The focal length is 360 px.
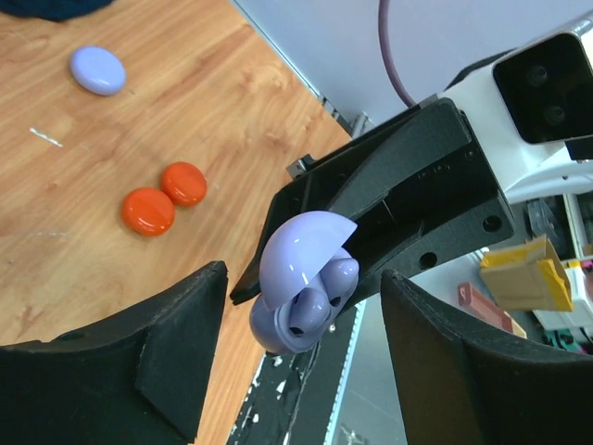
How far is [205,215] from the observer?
405 millimetres

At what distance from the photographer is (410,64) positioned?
63.1 centimetres

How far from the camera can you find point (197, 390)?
111 millimetres

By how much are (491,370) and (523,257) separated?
869mm

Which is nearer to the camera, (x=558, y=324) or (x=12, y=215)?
(x=12, y=215)

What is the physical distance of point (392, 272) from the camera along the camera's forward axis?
0.428 ft

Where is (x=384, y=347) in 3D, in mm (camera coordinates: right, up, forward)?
(123, -180, 536)

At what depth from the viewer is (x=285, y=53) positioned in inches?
27.08

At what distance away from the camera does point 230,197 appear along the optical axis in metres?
0.436

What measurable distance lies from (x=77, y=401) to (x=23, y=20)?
1.391 ft

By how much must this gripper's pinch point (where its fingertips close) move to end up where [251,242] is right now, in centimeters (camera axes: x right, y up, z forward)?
(-6.0, -0.1, 28.7)

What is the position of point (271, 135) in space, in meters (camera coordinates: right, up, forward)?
(-0.045, 0.129, 0.521)

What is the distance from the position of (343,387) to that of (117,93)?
1.412 feet

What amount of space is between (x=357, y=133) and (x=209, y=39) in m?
0.308

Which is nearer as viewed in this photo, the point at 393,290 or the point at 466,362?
the point at 466,362

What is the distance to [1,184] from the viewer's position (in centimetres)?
28.5

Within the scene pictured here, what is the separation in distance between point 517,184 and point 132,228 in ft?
1.290

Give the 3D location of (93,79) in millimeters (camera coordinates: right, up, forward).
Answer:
(-203, 142, 347)

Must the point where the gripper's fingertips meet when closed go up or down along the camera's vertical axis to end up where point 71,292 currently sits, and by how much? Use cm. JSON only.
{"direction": "down", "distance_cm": 3.6}

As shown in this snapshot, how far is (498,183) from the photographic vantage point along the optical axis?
0.178 metres

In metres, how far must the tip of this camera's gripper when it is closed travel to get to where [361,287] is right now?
0.028

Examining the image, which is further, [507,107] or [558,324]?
[558,324]

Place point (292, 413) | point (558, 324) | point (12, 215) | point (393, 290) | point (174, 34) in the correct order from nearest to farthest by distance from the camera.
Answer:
point (393, 290), point (12, 215), point (292, 413), point (174, 34), point (558, 324)

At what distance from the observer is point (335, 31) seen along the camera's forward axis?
2.072 ft

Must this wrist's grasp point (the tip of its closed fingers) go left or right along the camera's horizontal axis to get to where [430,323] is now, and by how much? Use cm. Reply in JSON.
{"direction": "right", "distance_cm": 3.1}

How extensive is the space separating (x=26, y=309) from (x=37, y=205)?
3.35 inches

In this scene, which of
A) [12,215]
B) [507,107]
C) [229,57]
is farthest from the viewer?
[229,57]
